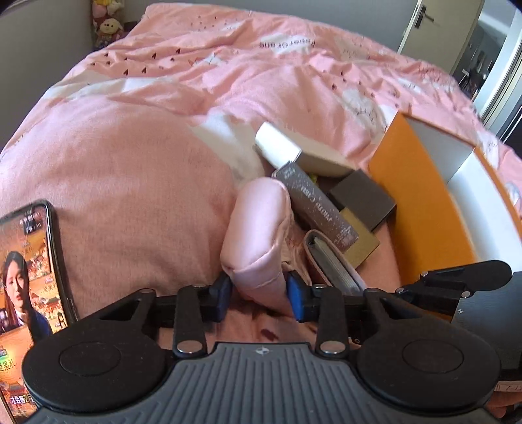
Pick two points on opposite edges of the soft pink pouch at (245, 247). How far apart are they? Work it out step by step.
True span ≈ 3.5 cm
Opposite edges: (221, 247), (282, 247)
Apparent span = 282 − 221 = 61 px
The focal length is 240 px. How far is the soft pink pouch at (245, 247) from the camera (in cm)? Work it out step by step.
Depth = focal length × true span / apparent span = 240 × 3.5 / 61 = 13.8 cm
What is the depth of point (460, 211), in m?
0.357
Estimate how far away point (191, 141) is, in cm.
18.1
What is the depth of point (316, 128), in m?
0.353
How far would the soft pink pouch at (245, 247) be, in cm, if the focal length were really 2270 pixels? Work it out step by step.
Depth = focal length × true span / apparent span = 2270 × 3.5 / 61 = 130.2 cm
